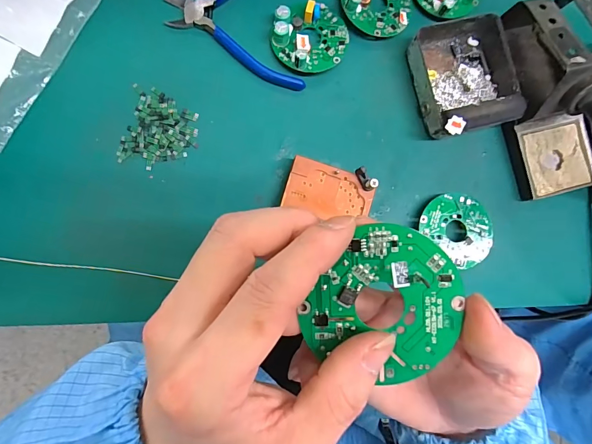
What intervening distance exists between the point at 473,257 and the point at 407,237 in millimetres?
197

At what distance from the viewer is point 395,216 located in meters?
0.31

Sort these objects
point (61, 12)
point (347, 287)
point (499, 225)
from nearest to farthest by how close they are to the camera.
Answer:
point (347, 287) → point (61, 12) → point (499, 225)

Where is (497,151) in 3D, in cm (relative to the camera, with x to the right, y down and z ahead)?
(18.7, -6.5, 32.8)

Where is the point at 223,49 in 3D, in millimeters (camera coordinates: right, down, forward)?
(-59, -143, 291)

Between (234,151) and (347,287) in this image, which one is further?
(234,151)

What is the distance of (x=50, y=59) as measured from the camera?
273 mm

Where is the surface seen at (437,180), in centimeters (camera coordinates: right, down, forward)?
(12.8, -3.8, 32.0)

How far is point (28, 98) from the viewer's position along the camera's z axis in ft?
0.89

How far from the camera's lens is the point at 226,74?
29.3cm

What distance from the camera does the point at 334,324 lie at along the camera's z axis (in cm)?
14.7

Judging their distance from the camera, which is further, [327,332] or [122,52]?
[122,52]

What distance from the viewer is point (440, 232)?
11.95 inches

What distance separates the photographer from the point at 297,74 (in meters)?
0.30

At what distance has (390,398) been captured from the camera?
202 mm

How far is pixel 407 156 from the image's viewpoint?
0.32 metres

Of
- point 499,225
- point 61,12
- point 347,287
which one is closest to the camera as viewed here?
point 347,287

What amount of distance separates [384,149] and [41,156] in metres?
0.28

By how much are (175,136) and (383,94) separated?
0.598ft

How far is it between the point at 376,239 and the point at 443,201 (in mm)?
190

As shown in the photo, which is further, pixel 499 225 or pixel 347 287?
pixel 499 225

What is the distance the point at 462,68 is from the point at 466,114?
5.2 centimetres

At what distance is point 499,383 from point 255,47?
11.19 inches
